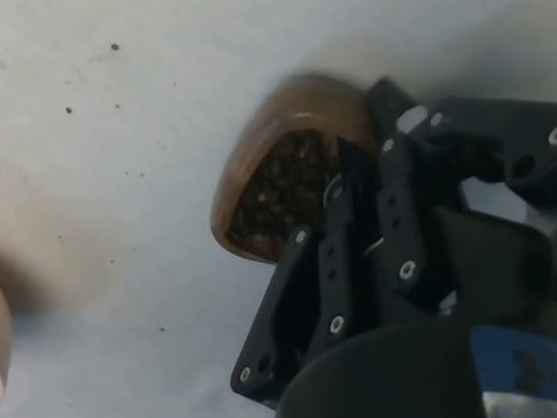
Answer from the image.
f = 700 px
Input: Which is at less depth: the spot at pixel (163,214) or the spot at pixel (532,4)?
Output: That would be the spot at pixel (532,4).
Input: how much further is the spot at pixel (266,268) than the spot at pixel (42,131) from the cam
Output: Just about 46 mm.
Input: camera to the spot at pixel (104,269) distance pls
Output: Depth: 355 mm.
